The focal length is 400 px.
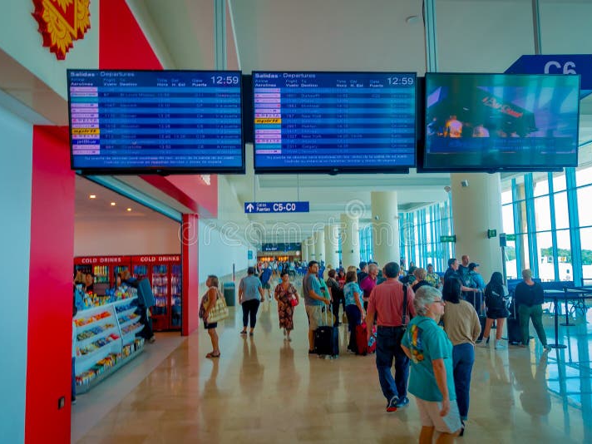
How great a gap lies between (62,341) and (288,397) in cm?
291

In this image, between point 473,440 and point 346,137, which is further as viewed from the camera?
point 473,440

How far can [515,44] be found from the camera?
5.90m

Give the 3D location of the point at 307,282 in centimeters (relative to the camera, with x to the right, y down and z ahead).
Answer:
(22, 118, 784)

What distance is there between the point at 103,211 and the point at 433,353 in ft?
33.1

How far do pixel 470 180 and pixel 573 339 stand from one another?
14.7ft

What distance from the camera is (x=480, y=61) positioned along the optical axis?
6421 mm

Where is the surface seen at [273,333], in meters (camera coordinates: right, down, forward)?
(-0.57, 2.89, 10.35)

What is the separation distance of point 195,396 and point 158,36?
5.11m

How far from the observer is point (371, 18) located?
521cm

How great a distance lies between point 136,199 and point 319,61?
3.88 metres

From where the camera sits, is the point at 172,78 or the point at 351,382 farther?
the point at 351,382

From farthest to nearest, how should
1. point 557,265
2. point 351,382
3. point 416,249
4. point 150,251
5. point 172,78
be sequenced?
point 416,249
point 557,265
point 150,251
point 351,382
point 172,78

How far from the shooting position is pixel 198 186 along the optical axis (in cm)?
906

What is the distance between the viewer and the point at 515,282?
1226 cm

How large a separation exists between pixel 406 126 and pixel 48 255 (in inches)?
131

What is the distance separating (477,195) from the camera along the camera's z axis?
1069 cm

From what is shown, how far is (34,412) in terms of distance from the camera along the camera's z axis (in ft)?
11.3

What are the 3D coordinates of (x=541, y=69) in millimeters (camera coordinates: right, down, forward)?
(2210, -1372, 3552)

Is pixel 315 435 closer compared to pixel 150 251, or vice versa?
pixel 315 435

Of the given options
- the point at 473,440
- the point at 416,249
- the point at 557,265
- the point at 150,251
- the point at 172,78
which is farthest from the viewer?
the point at 416,249

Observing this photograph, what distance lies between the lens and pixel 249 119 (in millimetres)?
3048

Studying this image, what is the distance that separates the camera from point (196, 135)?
9.75ft
